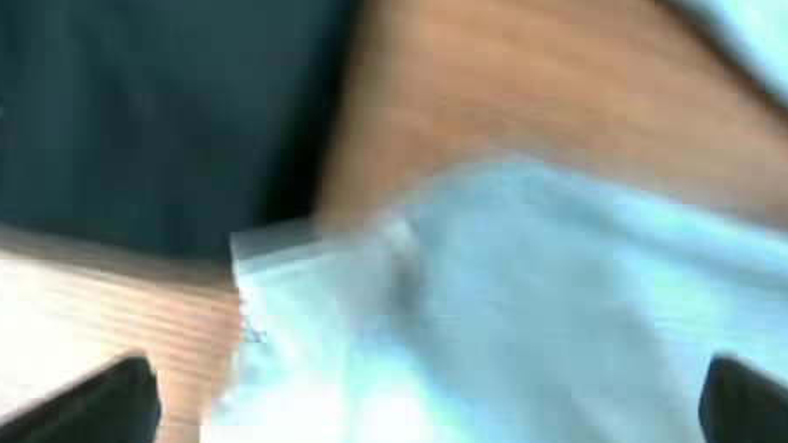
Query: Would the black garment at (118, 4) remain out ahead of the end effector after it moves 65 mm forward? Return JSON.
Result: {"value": false}
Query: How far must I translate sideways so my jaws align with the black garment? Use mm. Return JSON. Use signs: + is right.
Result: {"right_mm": -62}
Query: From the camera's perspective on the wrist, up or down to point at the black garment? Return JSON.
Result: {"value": "up"}
